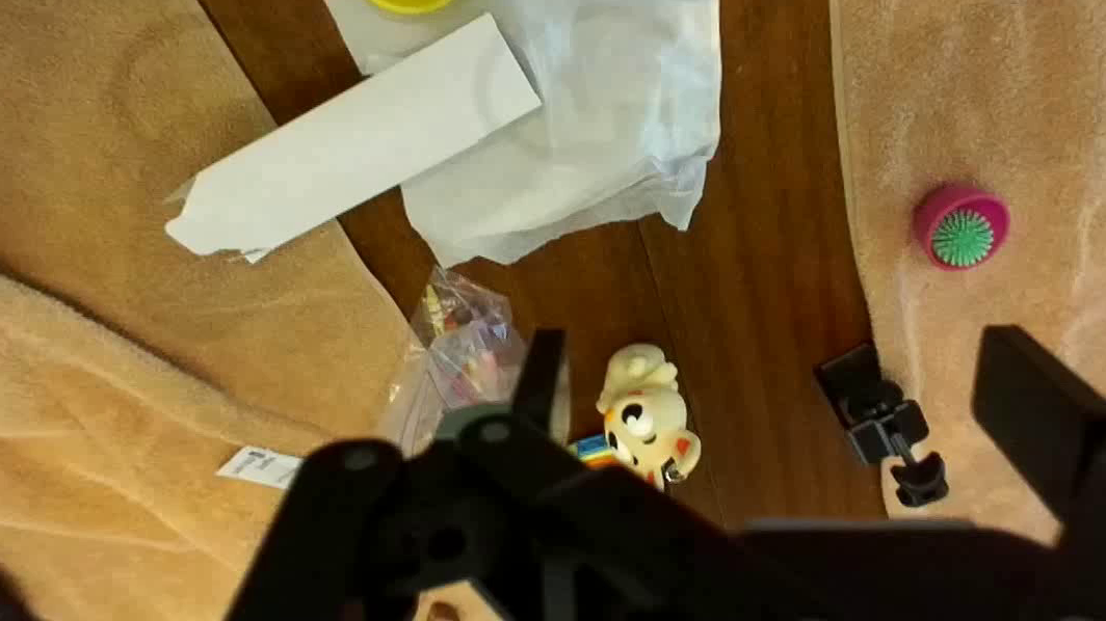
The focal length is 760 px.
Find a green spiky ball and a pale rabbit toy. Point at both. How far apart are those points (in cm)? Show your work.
Green spiky ball: at (963, 238), depth ≈ 50.6 cm
Pale rabbit toy: at (657, 448), depth ≈ 47.5 cm
Difference across the image ≈ 24.3 cm
Depth difference = 50.6 − 47.5 = 3.1 cm
Straight-line distance = √(difference across the image² + depth difference²) = √(24.3² + 3.1²) = 24.5 cm
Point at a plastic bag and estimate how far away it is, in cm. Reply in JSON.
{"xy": [607, 11], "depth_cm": 41.4}
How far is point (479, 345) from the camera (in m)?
0.484
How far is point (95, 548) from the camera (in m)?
0.576
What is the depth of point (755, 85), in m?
0.457
